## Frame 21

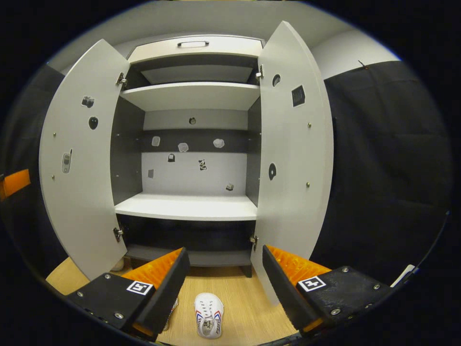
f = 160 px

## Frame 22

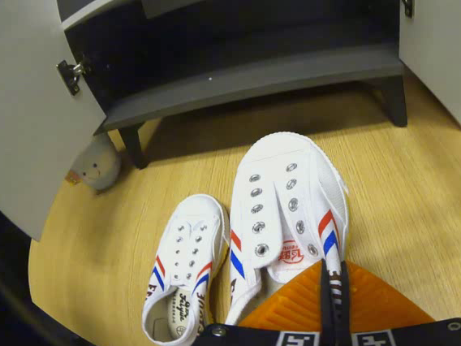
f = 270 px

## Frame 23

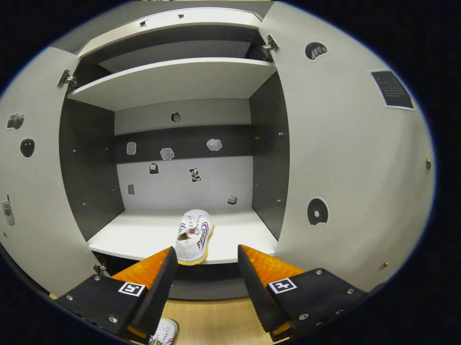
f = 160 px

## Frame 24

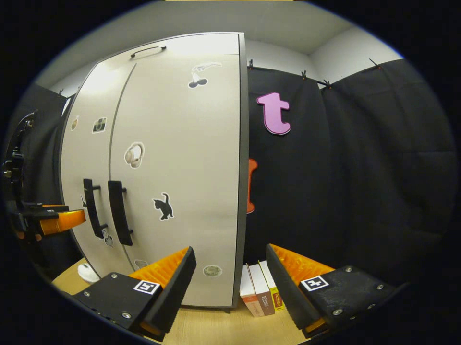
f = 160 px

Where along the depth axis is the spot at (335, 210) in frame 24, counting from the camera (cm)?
Depth: 73.7 centimetres.
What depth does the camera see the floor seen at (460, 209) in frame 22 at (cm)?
That's 21.4 centimetres.
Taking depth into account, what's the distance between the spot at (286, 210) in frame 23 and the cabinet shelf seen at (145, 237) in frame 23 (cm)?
Approximately 35.4 centimetres.
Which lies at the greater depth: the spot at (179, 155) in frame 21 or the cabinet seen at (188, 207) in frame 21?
I'd go with the spot at (179, 155) in frame 21.
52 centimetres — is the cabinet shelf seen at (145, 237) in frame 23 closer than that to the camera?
Yes
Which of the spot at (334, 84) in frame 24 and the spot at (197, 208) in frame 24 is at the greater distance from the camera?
Looks like the spot at (334, 84) in frame 24.
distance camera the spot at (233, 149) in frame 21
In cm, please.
Roughly 70.3 centimetres.
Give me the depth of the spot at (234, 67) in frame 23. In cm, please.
Close to 26.6 centimetres.
